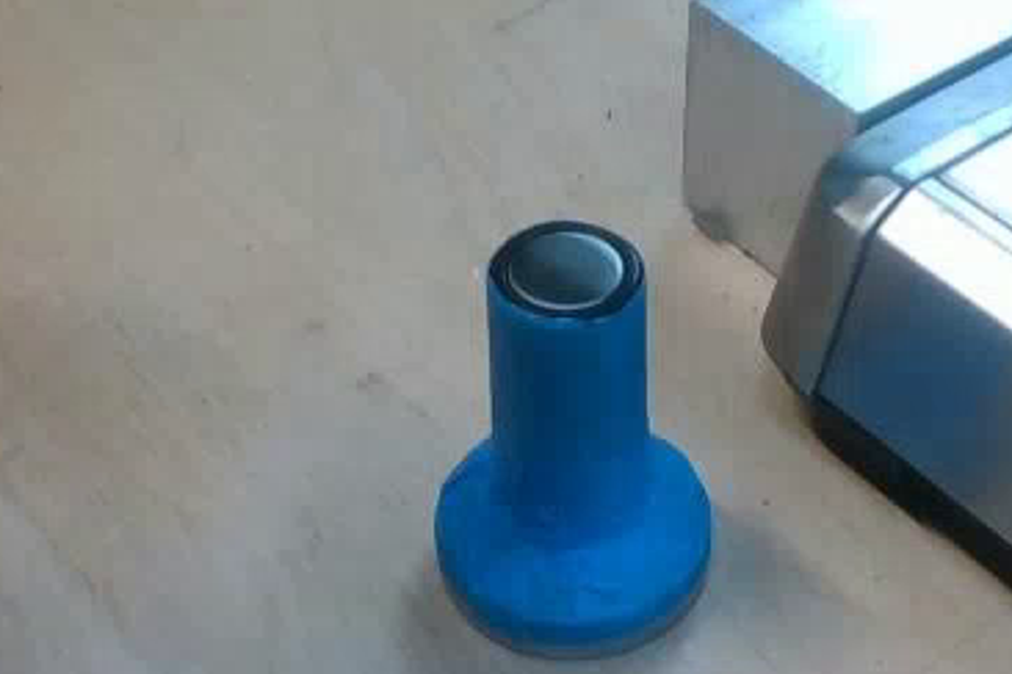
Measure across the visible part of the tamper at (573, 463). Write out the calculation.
Actual size ≈ 7.5 cm
Edge pixels: (573, 222), (573, 653)
Apparent size = 653 - 222 = 431 px
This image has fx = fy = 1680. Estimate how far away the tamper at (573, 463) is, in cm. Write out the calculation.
Depth = focal length * actual size / apparent size = 1680 * 7.5 / 431 = 29.2 cm
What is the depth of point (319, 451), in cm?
33.5
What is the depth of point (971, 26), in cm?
33.5
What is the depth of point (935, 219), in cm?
29.1
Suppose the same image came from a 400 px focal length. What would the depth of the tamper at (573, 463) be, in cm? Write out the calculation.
Depth = focal length * actual size / apparent size = 400 * 7.5 / 431 = 7.0 cm
